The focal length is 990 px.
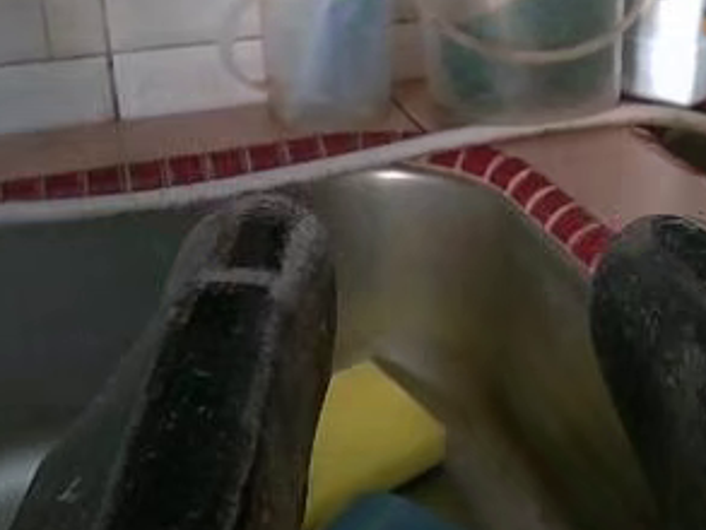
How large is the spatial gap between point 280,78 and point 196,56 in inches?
2.28

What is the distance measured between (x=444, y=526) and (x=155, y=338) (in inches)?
12.01

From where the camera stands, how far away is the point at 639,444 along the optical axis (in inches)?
3.69

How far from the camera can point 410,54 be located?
19.38 inches

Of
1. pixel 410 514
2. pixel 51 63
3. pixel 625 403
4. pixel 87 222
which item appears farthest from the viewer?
pixel 51 63

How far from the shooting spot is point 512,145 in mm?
468

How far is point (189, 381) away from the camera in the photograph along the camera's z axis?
69mm

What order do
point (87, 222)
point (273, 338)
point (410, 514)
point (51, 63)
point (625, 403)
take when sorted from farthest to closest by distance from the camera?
point (51, 63) → point (87, 222) → point (410, 514) → point (625, 403) → point (273, 338)

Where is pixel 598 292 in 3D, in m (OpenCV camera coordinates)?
(0.026, 0.003, 0.103)

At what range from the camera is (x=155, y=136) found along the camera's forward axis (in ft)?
1.616

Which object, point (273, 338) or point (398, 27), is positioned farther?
point (398, 27)

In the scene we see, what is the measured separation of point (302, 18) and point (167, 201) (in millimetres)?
108

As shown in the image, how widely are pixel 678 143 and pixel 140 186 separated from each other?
10.92 inches

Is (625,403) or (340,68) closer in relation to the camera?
(625,403)

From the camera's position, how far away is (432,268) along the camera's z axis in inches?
18.98

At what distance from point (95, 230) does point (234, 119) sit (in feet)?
0.339

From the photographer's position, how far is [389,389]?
49.9 cm

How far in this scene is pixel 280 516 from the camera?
71 mm

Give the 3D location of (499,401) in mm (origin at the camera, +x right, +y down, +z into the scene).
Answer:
(70, 63, 466)

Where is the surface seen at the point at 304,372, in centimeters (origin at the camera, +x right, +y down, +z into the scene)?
(-0.4, 0.9, 8.2)

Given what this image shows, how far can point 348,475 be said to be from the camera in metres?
0.458

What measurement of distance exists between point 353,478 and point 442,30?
0.211 meters

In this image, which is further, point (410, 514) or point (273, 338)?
point (410, 514)
